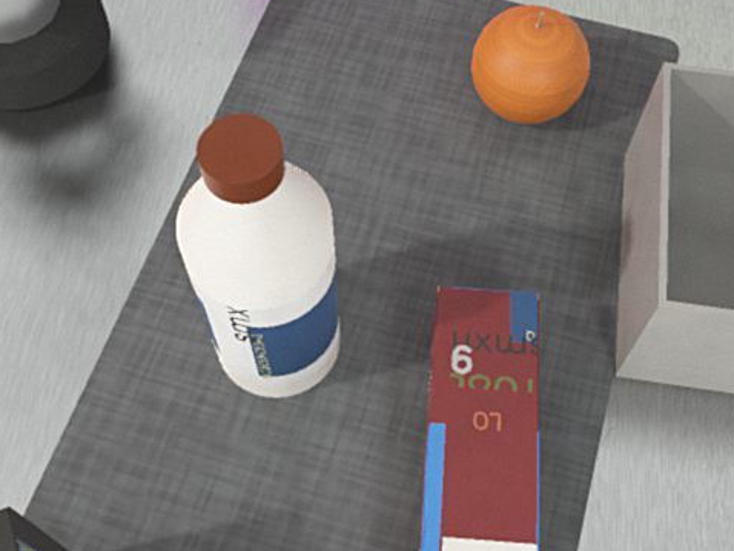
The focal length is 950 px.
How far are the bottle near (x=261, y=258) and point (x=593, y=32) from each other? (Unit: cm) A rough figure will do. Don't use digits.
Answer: Thirty-one centimetres.
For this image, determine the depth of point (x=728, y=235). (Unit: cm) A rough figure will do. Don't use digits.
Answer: Fifty centimetres.
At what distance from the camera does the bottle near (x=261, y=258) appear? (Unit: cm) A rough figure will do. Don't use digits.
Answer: Thirty-five centimetres.
